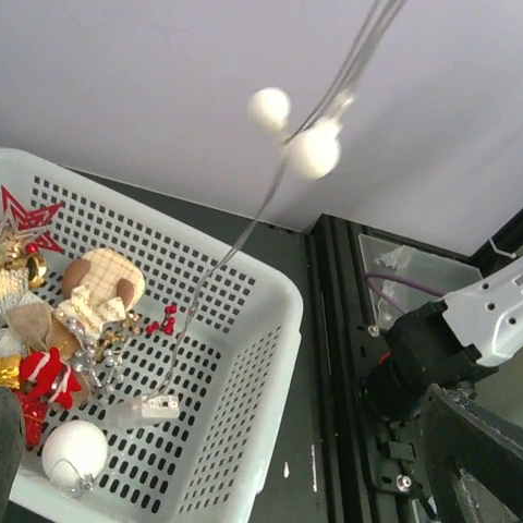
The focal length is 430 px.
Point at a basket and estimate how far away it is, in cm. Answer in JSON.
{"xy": [190, 469], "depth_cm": 36.8}
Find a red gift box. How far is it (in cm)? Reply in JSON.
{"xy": [35, 409], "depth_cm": 33.7}
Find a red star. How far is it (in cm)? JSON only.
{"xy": [27, 218], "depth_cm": 43.2}
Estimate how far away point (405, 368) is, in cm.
39.7
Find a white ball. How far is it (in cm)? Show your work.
Position in the image: (75, 449)
Endpoints: (58, 427), (87, 474)
Span in pixels = sqrt((87 - 58)^2 + (474 - 427)^2) = 55 px
True span: about 4.2 cm
Distance from the camera = focal length * true span / span in pixels = 430 * 4.2 / 55 = 32.8 cm
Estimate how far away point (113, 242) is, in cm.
44.9
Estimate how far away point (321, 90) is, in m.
0.549
